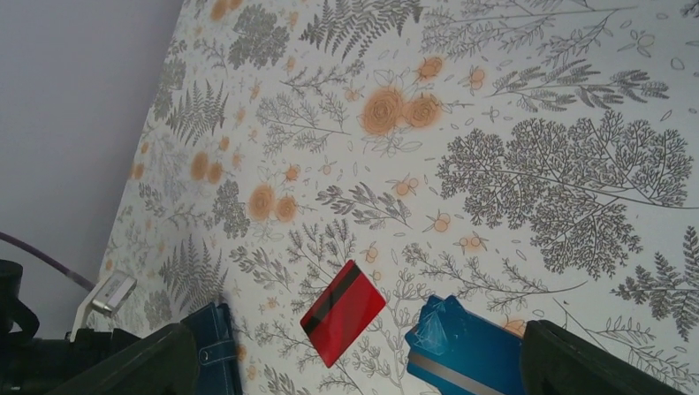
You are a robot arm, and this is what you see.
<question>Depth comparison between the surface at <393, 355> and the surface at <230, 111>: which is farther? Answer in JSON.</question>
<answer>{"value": "surface at <230, 111>"}</answer>
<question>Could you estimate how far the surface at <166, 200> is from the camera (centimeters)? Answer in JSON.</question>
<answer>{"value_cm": 55.3}</answer>
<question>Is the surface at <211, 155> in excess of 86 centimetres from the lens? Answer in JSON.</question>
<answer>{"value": false}</answer>
